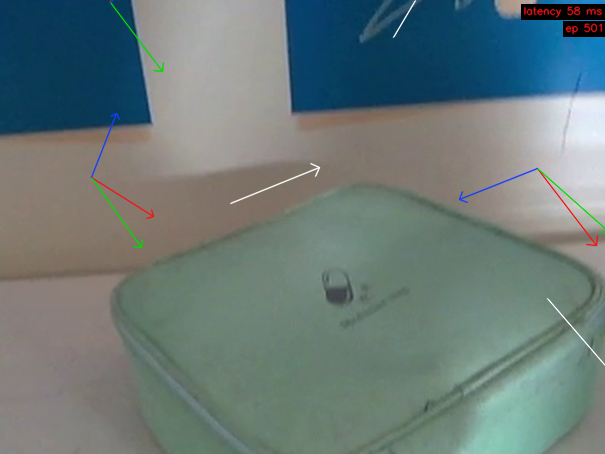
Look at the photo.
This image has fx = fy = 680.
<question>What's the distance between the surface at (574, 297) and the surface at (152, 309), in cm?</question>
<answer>24.9 cm</answer>
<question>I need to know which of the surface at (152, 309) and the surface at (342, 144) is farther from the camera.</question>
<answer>the surface at (342, 144)</answer>
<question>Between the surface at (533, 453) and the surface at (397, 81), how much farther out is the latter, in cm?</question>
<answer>20.9 cm</answer>
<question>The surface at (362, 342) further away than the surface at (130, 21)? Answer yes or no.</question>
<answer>no</answer>
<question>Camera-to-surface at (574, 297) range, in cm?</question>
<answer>39.6 cm</answer>
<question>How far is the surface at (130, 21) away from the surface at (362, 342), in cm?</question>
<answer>34.8 cm</answer>
